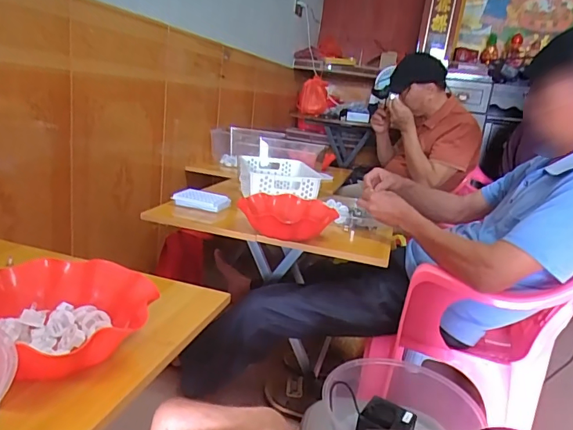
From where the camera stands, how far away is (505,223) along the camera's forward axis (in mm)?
1019

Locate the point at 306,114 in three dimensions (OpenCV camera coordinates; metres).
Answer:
(0.121, -0.596, 2.648)

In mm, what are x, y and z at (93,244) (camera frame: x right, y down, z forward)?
(-639, 97, 1471)

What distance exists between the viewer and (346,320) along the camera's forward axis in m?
1.02

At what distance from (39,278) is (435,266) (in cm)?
72.5

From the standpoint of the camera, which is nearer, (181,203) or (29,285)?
(29,285)

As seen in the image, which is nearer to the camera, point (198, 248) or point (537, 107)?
point (537, 107)

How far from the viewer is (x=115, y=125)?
1.42 meters

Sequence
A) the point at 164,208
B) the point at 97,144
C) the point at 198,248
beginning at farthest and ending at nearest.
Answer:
1. the point at 198,248
2. the point at 97,144
3. the point at 164,208

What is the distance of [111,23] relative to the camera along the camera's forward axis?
1.32 m

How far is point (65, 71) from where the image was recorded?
3.589 ft

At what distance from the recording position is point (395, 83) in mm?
1843

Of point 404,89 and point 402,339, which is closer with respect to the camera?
point 402,339

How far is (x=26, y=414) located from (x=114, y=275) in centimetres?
22.1

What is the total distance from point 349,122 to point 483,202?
4.669ft

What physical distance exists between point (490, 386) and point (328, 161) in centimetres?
132.4

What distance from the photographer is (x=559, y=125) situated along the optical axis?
102.0cm

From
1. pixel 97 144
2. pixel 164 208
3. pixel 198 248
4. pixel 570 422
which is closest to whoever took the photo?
pixel 164 208

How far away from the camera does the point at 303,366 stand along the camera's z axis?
1.33 meters

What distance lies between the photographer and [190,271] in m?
1.71

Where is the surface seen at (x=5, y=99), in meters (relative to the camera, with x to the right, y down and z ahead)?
(-0.643, -0.265, 1.020)

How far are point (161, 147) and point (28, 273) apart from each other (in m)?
1.20

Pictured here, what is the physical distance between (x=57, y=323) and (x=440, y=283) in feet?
2.33
